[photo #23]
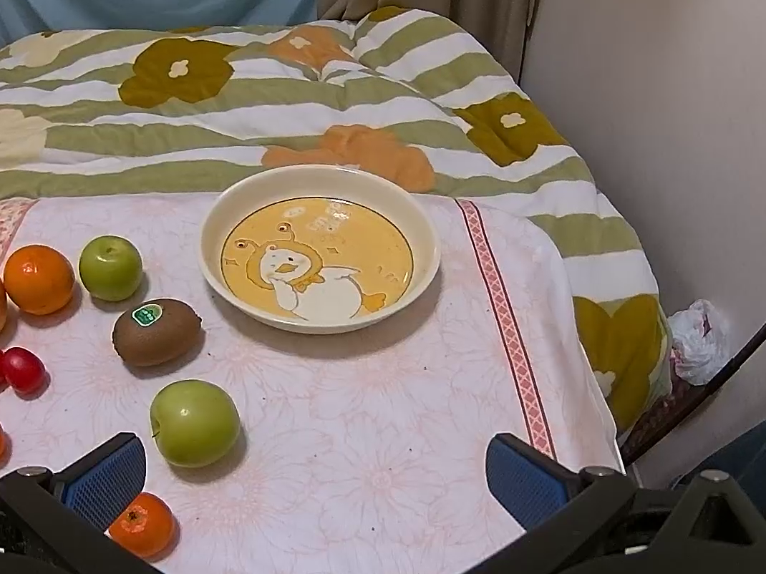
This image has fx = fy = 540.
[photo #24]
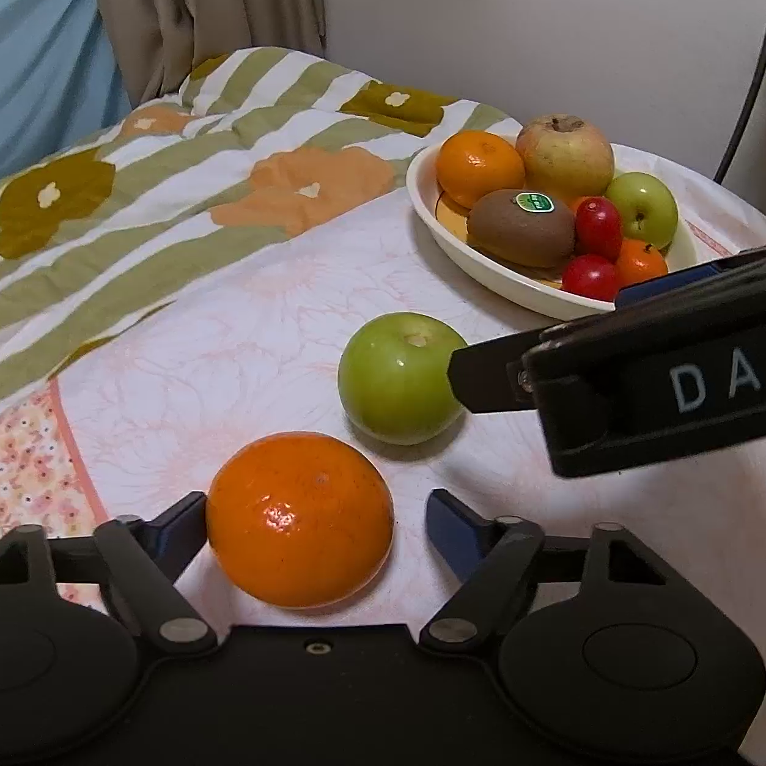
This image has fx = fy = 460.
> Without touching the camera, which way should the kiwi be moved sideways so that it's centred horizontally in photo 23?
right
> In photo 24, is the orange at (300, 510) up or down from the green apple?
down
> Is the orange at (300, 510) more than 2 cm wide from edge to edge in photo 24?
yes
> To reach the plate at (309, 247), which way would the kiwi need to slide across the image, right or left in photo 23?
right
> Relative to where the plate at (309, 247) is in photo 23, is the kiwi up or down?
down
